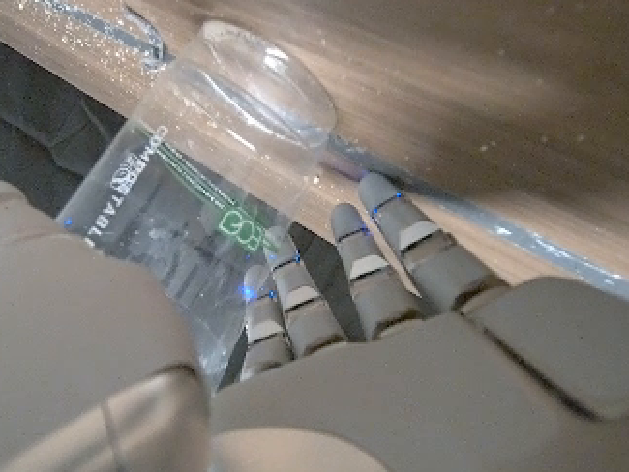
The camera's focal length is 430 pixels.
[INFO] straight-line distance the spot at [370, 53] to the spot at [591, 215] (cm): 7.1
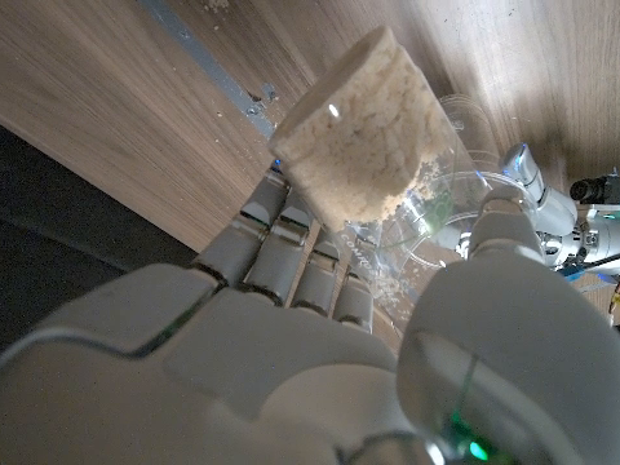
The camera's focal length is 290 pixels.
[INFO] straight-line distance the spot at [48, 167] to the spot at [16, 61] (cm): 13.3
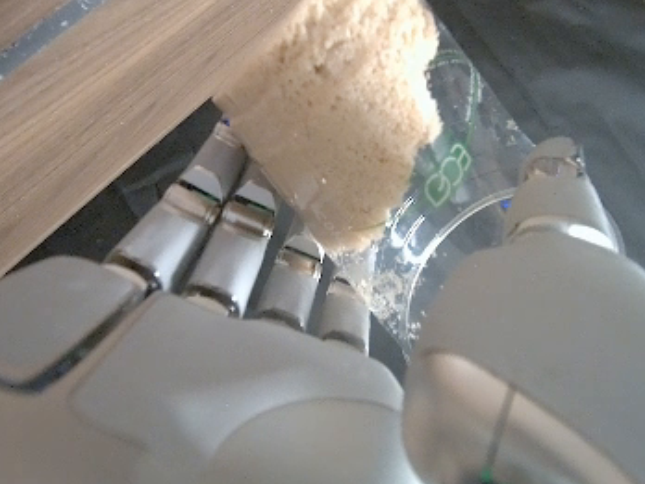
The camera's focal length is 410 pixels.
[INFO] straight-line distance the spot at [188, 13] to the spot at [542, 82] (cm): 55.8
